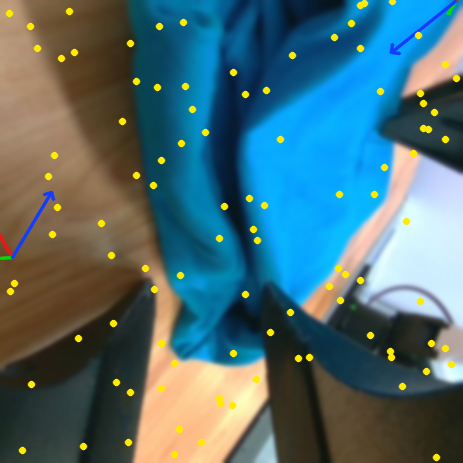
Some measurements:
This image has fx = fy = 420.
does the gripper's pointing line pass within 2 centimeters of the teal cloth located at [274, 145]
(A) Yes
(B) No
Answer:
B
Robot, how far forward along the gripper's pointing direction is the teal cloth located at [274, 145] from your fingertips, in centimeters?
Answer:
3.0 centimeters
